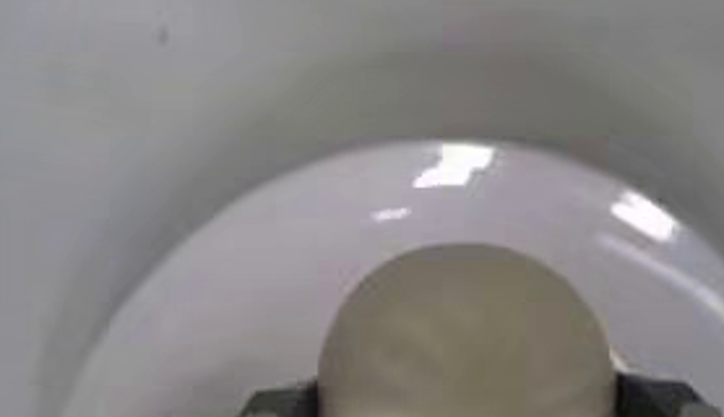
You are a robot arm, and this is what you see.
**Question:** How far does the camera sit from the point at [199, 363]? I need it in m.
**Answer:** 0.347

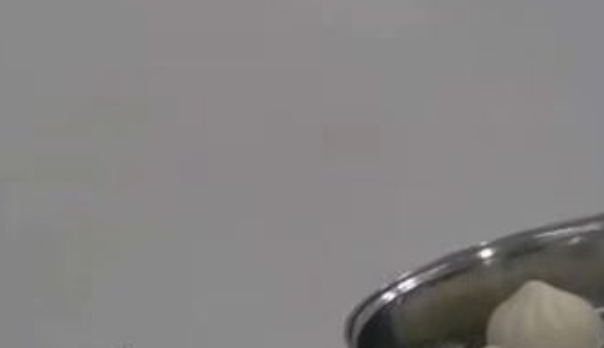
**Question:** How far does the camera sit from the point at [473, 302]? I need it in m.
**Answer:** 0.483

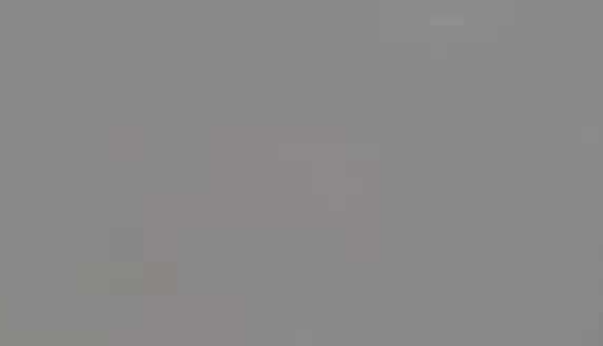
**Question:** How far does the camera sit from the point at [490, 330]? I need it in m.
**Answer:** 0.596

